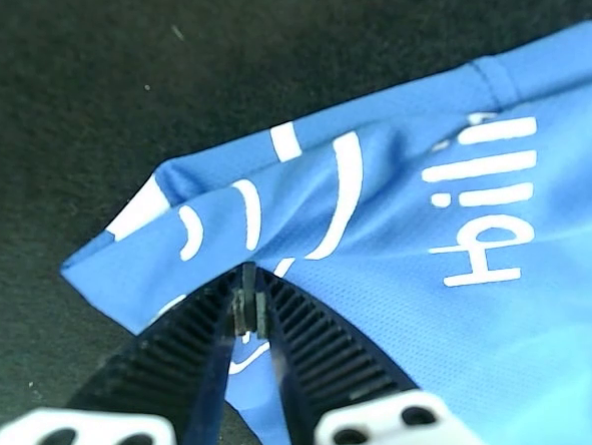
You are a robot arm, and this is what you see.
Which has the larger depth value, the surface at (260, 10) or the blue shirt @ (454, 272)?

blue shirt @ (454, 272)

